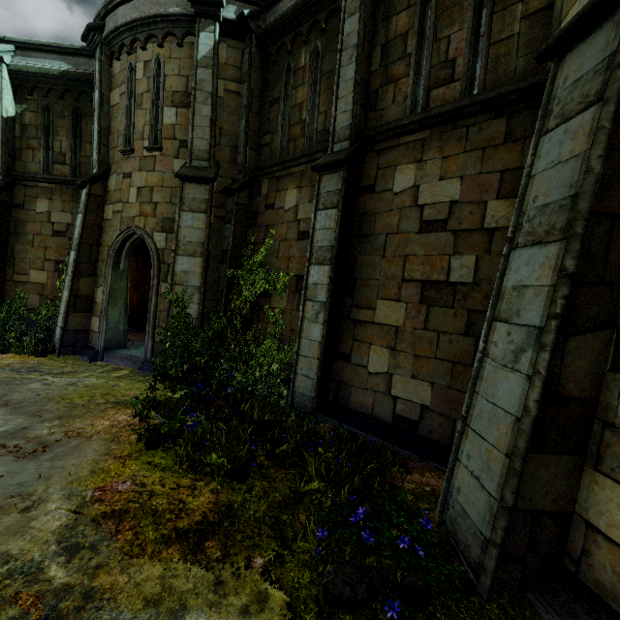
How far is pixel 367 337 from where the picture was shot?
6.07 meters

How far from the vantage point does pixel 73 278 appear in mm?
9305

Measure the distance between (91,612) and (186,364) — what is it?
5799 millimetres

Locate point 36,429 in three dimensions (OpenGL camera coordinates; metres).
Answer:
(-4.31, -1.88, -4.88)

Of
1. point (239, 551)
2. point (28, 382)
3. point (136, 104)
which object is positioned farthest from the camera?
point (136, 104)

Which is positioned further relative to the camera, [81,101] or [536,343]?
[81,101]

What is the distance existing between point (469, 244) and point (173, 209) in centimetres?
766

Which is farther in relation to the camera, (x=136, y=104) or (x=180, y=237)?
(x=136, y=104)

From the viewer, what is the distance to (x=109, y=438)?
15.7 feet

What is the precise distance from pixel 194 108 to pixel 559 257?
9.18 meters

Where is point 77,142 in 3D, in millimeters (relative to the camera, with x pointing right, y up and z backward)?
(-8590, 6161, -11430)

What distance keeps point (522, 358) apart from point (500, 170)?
341 centimetres

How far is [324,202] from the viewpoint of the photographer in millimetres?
6414

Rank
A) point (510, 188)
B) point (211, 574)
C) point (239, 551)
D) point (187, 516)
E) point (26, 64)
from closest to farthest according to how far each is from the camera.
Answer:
point (211, 574), point (239, 551), point (187, 516), point (510, 188), point (26, 64)

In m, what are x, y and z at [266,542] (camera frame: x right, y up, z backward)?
(-0.43, -2.31, -3.08)

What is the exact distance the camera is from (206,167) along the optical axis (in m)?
8.48

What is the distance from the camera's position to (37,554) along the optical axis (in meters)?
2.77

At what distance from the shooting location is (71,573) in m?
2.62

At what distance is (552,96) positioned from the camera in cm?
320

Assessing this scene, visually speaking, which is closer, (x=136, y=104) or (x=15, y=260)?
(x=136, y=104)

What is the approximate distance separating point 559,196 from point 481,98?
3160 mm

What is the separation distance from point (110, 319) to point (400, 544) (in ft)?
31.7

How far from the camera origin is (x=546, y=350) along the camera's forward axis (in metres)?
2.60
